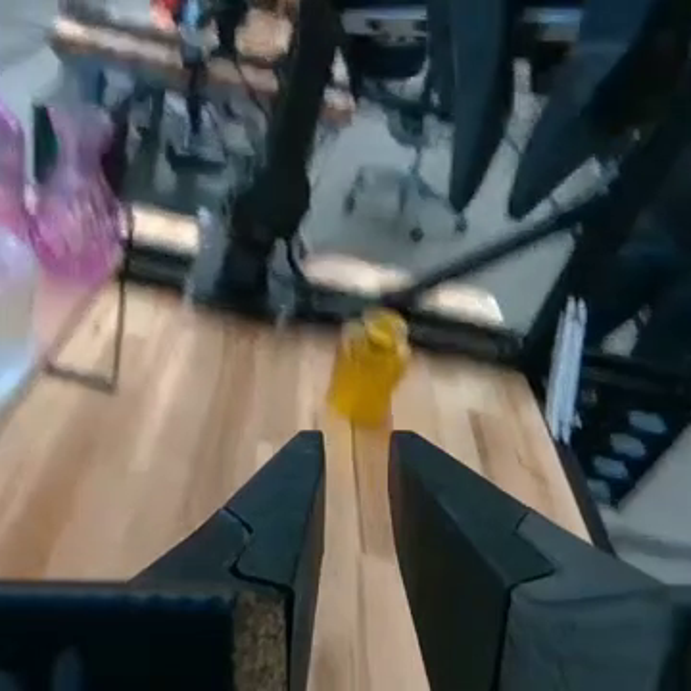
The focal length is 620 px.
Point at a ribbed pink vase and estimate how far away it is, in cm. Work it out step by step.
Pixel: (79, 219)
Edge pixels: (74, 278), (84, 106)
Size in the image = √((84 - 74)² + (278 - 106)²) = 172 px
Actual size ≈ 11.2 cm
Distance = focal length × actual size / size in the image = 620 × 11.2 / 172 = 40.4 cm
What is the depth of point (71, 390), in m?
0.556
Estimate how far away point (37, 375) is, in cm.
36.2
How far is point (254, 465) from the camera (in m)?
0.540
